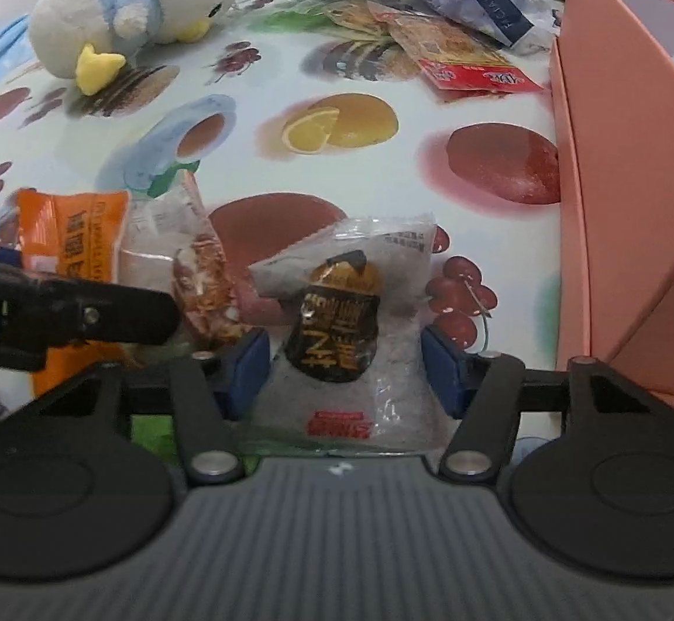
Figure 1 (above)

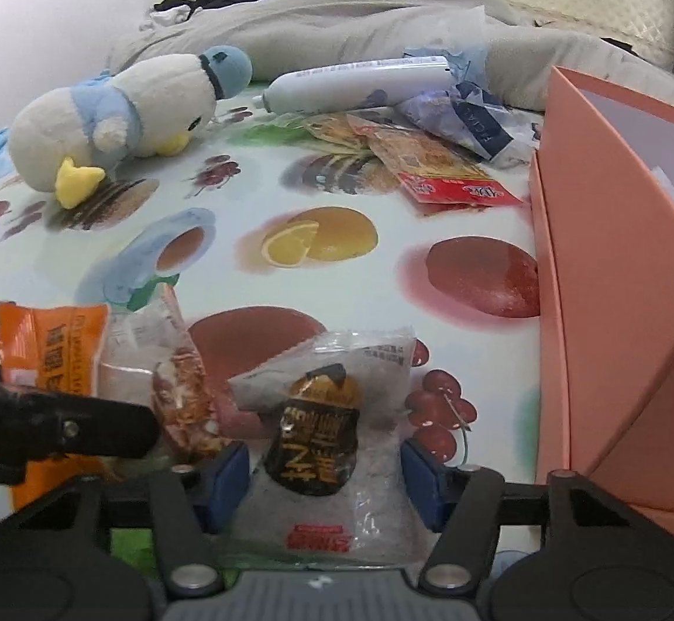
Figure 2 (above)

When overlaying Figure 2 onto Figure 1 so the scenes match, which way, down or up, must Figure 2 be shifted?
up
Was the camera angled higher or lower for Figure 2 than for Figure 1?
higher
